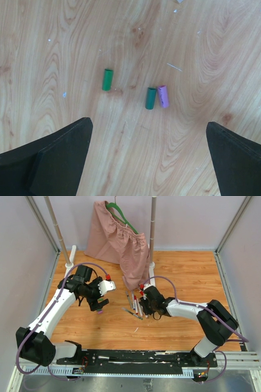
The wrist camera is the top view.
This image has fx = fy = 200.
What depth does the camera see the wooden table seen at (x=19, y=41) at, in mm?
313 mm, roughly.

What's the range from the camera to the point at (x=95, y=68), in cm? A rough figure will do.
That's 30 cm.

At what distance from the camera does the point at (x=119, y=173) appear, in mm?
Looks like 343 mm.

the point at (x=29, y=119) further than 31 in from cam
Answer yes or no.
No

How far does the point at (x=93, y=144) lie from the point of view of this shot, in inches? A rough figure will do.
It's about 13 in away.

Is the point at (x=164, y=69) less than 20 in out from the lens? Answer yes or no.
Yes

